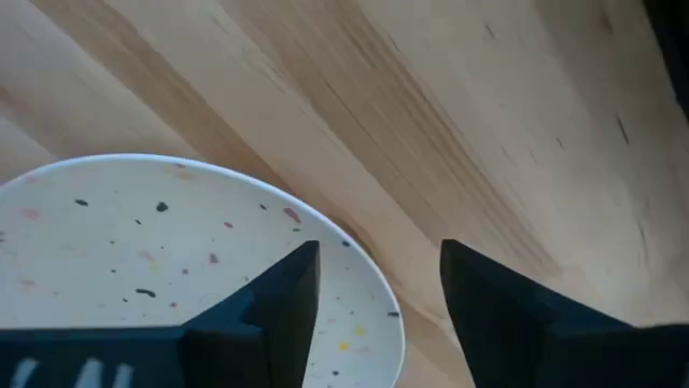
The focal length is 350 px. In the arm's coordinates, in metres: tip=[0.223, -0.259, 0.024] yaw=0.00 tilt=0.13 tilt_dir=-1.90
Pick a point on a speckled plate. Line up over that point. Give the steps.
Speckled plate: pixel (140, 233)
Going straight down, the gripper lands at: (378, 205)
Error right in the picture ≈ -0.091 m
Error up in the picture ≈ -0.008 m
Picture right, in the arm's axes = (cos(yaw), sin(yaw)) = (cos(0.00), sin(0.00)) = (1.000, 0.000)
Picture up, in the arm's axes = (-sin(yaw), cos(yaw)) = (0.000, 1.000)
Move = error right × picture right + error up × picture up = -0.091 × (1.000, 0.000) + (-0.008) × (0.000, 1.000) = (-0.091, -0.008) m
Goal = tip + move = (0.223, -0.259) + (-0.091, -0.008) = (0.132, -0.267) m
Length of the move = √((-0.091)² + (-0.008)²) = 0.091 m
Lined up already (within 0.02 m)? 0.091 ≥ 0.02, so no
